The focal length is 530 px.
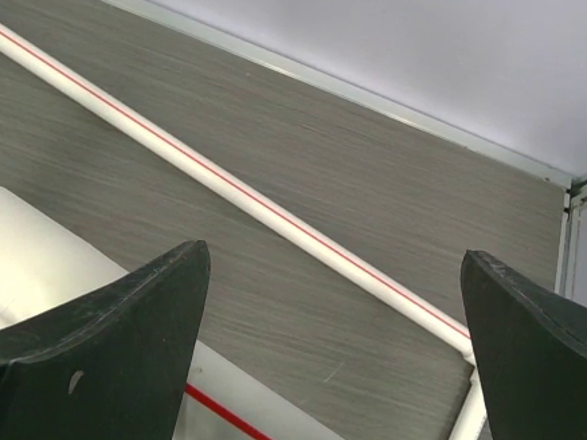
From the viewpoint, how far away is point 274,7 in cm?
59.9

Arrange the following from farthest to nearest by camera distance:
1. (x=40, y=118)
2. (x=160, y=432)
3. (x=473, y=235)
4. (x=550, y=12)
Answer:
(x=473, y=235) → (x=40, y=118) → (x=550, y=12) → (x=160, y=432)

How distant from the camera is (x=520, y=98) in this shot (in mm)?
599

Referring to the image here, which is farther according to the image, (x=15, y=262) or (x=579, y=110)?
(x=579, y=110)

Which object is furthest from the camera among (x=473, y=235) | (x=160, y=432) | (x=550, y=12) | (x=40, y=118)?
(x=473, y=235)

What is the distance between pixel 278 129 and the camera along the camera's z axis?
0.616 meters

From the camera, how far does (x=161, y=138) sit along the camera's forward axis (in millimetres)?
558

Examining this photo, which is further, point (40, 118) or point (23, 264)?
point (40, 118)

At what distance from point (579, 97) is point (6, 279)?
1.984ft

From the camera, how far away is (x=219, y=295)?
54.1cm

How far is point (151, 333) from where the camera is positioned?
11.3 cm

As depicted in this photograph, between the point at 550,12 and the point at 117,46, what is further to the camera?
the point at 117,46

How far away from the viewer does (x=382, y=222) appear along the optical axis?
0.600 metres

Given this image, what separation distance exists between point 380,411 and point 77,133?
42.5 centimetres

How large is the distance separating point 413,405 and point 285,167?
0.953ft

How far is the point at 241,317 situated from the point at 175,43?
1.087ft

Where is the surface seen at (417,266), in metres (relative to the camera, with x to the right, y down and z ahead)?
(0.141, 0.052, 0.591)

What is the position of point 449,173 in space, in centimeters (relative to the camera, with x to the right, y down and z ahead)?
(19.4, -5.8, 64.0)

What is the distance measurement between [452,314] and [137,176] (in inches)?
14.66

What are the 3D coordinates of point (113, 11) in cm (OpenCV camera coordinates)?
(-21.1, -24.6, 62.6)

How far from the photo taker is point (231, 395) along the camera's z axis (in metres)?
0.145

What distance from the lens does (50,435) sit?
0.254 ft

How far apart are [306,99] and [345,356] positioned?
0.303m
